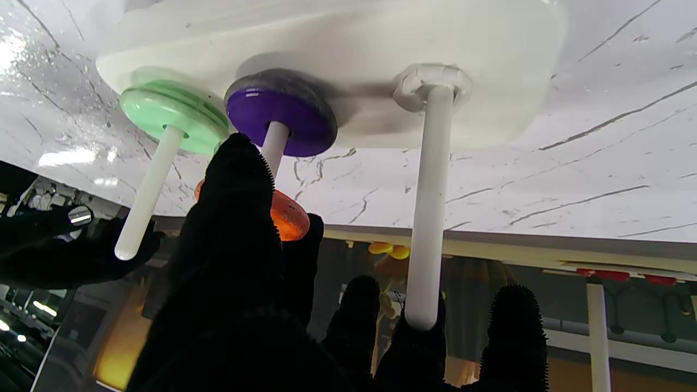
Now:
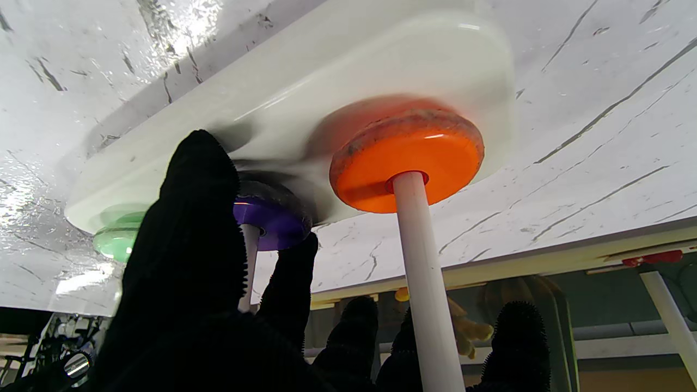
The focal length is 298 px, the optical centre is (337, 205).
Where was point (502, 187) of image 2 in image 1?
[503, 165]
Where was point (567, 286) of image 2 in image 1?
[522, 277]
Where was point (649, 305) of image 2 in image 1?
[583, 310]
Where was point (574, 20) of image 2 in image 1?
[623, 22]
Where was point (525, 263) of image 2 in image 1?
[493, 249]
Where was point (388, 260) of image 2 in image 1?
[377, 208]
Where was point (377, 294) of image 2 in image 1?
[352, 241]
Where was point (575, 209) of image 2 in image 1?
[556, 204]
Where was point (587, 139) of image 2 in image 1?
[591, 140]
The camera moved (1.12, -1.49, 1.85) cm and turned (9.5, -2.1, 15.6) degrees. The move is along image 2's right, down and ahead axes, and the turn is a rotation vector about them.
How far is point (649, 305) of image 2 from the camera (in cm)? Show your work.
In image 1: (583, 310)
Lens distortion: too large to triangulate
Depth: about 42.0 cm
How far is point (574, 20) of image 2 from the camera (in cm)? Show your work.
In image 1: (623, 22)
Lens distortion: too large to triangulate
Depth: about 10.1 cm
